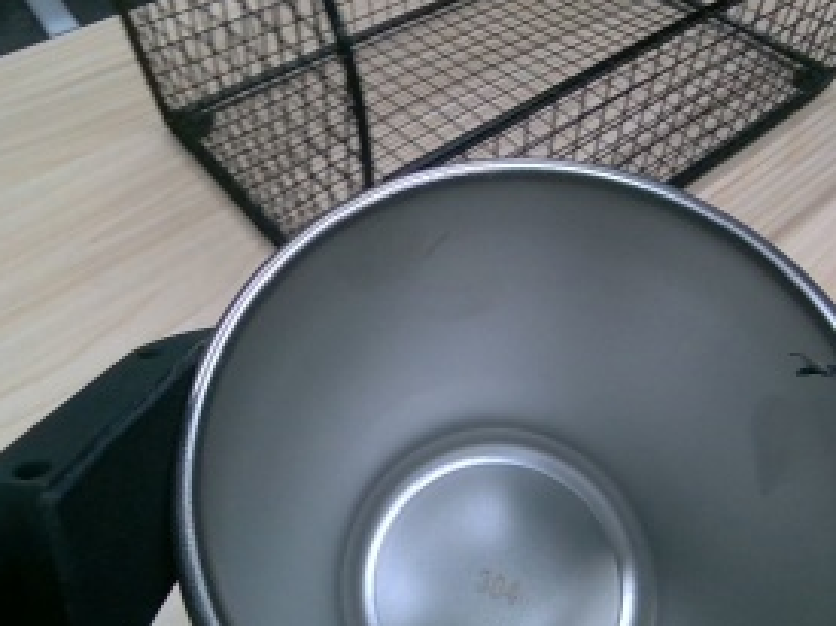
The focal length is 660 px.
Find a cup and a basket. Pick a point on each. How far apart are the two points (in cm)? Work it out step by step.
Cup: pixel (542, 466), depth ≈ 11.8 cm
Basket: pixel (497, 56), depth ≈ 39.5 cm
Offset across the image ≈ 18.8 cm
Depth offset = 39.5 − 11.8 = 27.7 cm
Distance = √(offset across the image² + depth offset²) = √(18.8² + 27.7²) = 33.5 cm
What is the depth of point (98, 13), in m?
1.562
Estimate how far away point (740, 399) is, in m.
0.094
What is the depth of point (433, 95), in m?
0.368
